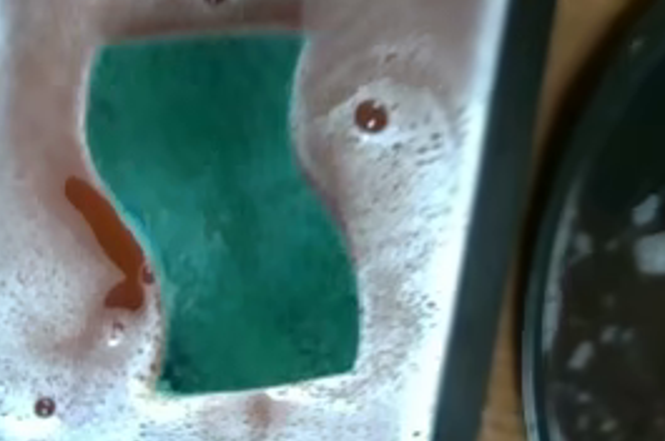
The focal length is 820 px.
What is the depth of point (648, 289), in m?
0.32
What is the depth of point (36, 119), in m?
0.26
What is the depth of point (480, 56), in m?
0.30
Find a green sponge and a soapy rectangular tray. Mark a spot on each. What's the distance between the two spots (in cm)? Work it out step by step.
Green sponge: pixel (224, 206), depth ≈ 26.1 cm
Soapy rectangular tray: pixel (538, 71), depth ≈ 30.3 cm
Difference across the image ≈ 12.0 cm
Depth difference = 30.3 - 26.1 = 4.2 cm
Straight-line distance = √(difference across the image² + depth difference²) = √(12.0² + 4.2²) = 12.7 cm
